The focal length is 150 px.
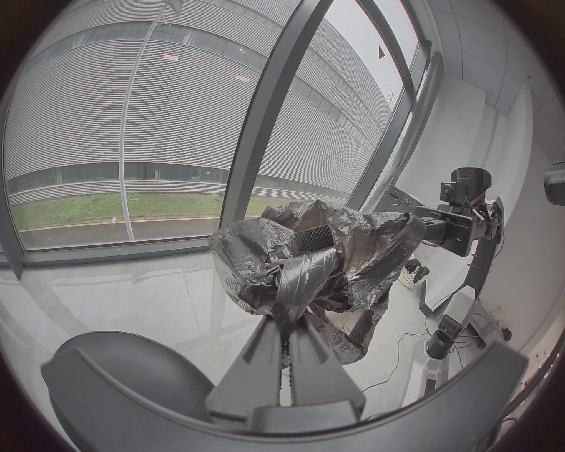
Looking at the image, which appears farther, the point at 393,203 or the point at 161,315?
the point at 393,203

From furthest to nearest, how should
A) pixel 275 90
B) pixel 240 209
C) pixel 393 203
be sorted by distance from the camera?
pixel 393 203
pixel 240 209
pixel 275 90

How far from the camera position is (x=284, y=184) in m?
0.944

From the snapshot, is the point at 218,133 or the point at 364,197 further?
the point at 364,197

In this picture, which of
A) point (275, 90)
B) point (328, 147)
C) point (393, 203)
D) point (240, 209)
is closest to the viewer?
point (275, 90)

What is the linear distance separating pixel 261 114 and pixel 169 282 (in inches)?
33.28

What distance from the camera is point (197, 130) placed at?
50.2cm

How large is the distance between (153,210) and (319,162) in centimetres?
102.0

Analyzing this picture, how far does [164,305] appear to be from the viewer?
508 mm

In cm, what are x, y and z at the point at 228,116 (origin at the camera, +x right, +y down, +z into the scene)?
(-22.8, -45.7, 53.3)

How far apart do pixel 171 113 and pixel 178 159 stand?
0.612 ft

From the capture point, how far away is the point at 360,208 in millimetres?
1581

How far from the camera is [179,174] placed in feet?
1.851

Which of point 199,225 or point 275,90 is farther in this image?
point 199,225

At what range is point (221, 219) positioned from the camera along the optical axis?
2.588 feet

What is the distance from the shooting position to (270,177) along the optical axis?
0.856m

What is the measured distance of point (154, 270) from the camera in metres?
0.603

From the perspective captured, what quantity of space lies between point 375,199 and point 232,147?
1615mm

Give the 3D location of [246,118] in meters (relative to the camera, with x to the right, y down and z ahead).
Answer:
(-0.153, -0.457, 0.557)

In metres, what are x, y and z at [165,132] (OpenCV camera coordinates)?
(-0.445, -0.355, 0.435)

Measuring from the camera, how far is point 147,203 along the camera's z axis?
0.542 metres

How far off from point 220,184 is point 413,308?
1831 millimetres

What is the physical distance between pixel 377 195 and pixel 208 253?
1764mm
